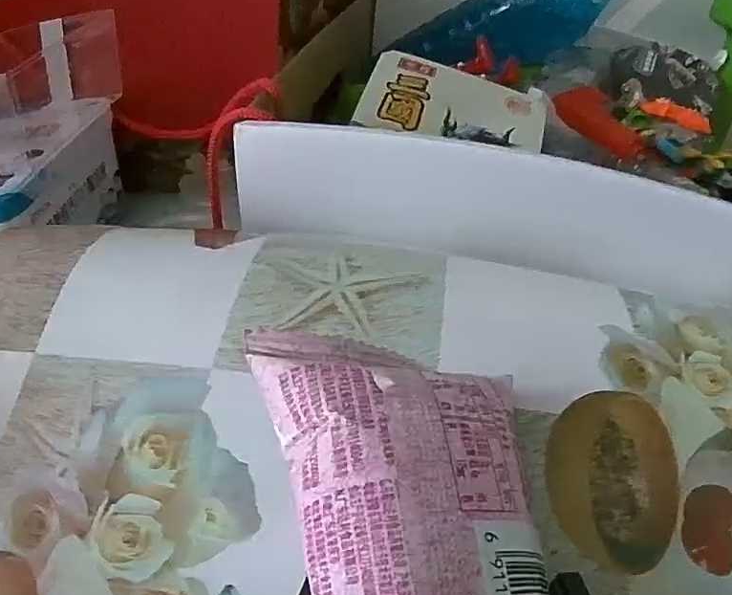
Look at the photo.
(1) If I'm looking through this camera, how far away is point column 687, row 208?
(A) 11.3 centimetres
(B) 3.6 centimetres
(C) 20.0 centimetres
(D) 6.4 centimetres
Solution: (C) 20.0 centimetres
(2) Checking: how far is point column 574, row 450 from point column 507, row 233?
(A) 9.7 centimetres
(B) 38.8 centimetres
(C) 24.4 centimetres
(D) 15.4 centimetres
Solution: (A) 9.7 centimetres
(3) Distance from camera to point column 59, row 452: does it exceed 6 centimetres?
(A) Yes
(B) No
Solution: (A) Yes
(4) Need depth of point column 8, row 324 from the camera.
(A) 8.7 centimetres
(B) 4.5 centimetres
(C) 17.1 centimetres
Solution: (C) 17.1 centimetres
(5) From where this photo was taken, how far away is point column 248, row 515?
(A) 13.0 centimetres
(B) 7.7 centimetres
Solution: (A) 13.0 centimetres
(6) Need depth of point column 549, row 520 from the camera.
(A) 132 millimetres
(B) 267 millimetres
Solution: (A) 132 millimetres
